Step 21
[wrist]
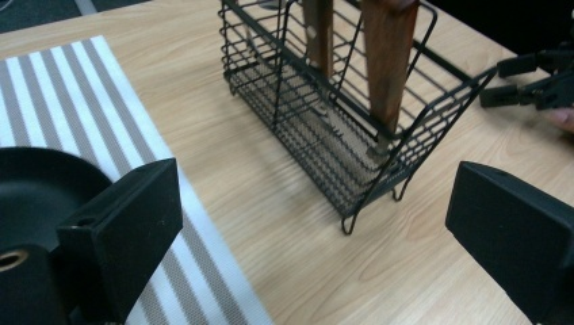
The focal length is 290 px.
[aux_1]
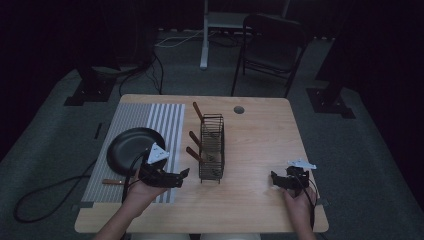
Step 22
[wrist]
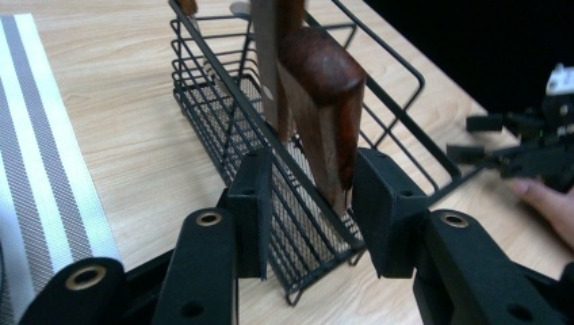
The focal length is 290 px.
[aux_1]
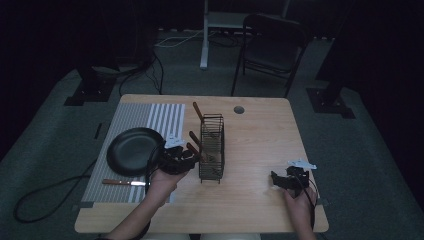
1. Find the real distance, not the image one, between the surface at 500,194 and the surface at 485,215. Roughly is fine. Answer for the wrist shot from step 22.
About 0.05 metres, straight-line.
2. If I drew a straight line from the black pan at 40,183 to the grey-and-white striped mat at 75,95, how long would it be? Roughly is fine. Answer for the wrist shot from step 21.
Somewhere around 0.12 metres.
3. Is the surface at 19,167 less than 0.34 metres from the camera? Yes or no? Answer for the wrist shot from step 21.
yes
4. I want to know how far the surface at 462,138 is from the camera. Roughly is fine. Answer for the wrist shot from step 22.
0.39 metres, roughly.
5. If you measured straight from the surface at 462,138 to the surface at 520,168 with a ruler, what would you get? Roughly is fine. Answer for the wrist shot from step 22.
They're about 0.10 metres apart.
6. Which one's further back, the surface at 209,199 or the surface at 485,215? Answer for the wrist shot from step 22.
The surface at 485,215, by depth.
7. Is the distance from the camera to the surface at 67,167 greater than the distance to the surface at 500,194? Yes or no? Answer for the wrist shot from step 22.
no
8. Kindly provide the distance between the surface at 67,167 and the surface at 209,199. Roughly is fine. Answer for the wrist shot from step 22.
About 0.11 metres, straight-line.
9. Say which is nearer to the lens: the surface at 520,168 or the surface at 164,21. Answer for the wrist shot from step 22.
The closer one is the surface at 520,168.
